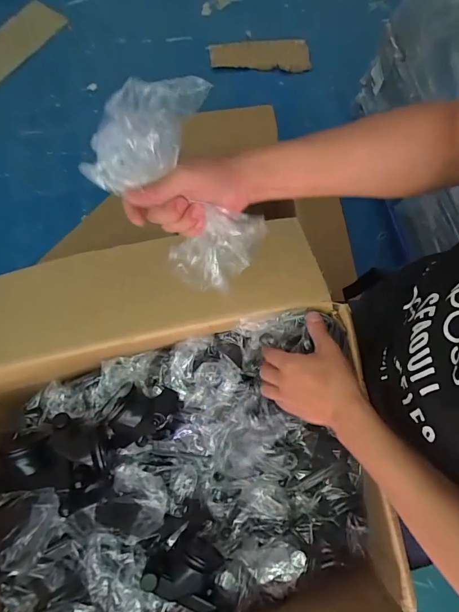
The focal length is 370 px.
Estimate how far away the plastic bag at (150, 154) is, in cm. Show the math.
Edges: (110, 97), (256, 248)
Actual size ≈ 19.3 cm
Apparent size = sqrt((256 - 110)^2 + (248 - 97)^2) = 210 px
Distance = focal length * actual size / apparent size = 370 * 19.3 / 210 = 34.0 cm
